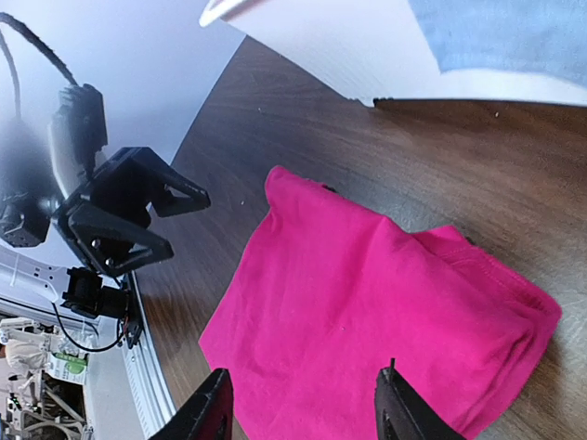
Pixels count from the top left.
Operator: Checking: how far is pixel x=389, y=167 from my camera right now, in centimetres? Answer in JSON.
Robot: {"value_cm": 24.9}
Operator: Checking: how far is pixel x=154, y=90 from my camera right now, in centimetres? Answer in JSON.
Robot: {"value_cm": 62.8}
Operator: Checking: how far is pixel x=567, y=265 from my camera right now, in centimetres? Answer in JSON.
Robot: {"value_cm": 13.1}
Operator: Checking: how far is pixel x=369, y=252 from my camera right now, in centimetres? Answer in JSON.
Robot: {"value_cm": 20.3}
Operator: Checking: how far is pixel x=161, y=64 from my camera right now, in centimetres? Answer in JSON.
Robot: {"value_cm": 61.3}
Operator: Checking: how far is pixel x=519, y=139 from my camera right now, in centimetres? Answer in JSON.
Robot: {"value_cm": 17.3}
